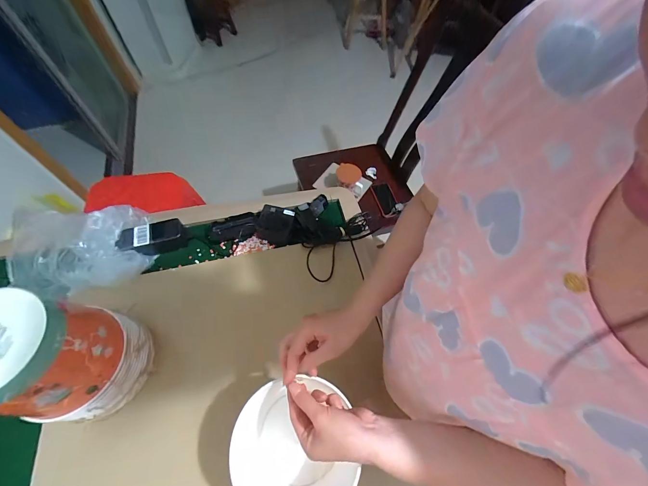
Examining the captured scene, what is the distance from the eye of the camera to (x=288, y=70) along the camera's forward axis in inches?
36.26

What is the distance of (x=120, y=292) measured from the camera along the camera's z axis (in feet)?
1.812

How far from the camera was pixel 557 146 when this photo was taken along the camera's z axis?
184 mm

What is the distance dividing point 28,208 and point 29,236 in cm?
45.7

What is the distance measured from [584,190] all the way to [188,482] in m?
0.634

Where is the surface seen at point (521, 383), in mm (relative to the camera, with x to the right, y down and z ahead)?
(162, 116, 232)

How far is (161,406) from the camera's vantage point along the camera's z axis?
0.522 metres

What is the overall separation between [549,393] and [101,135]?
260.4 centimetres

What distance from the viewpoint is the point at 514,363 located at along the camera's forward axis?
0.233m

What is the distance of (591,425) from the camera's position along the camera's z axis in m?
0.195

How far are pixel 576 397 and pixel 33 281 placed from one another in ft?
2.869

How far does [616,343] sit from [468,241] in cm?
11.4

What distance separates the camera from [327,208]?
683 millimetres

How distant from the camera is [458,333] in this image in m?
0.273

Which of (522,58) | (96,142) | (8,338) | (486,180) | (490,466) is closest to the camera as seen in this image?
(522,58)

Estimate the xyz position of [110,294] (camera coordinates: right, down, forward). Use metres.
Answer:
(-0.413, 0.100, 0.545)

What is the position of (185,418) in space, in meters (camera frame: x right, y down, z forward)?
(-0.255, 0.322, 0.517)

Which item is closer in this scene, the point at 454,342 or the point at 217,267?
the point at 454,342

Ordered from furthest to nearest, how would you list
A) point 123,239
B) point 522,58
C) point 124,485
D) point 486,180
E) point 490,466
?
point 123,239, point 124,485, point 490,466, point 486,180, point 522,58

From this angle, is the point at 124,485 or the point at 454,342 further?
the point at 124,485

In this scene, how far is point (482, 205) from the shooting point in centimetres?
24.0

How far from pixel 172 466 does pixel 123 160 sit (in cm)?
237.8
